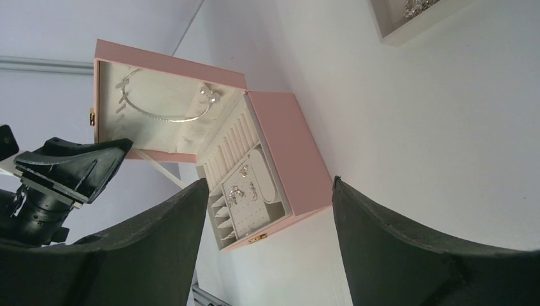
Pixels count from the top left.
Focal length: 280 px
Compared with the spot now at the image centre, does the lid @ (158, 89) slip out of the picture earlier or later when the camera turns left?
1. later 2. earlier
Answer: 1
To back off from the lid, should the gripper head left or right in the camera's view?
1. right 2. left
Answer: 1
